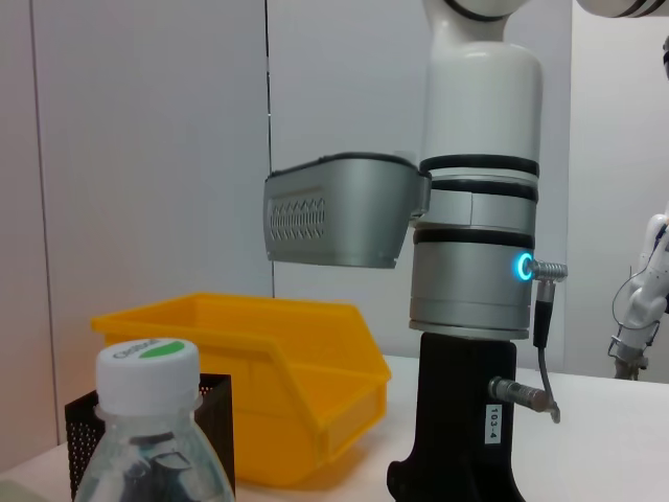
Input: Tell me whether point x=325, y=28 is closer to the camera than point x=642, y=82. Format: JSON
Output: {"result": true}
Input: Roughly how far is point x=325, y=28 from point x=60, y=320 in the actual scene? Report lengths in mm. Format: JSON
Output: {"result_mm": 533}
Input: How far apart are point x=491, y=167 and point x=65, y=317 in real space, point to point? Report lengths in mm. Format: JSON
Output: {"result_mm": 427}
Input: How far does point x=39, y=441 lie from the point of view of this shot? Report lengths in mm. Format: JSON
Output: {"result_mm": 557}
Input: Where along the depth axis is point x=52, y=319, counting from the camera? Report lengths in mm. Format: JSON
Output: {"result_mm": 569}
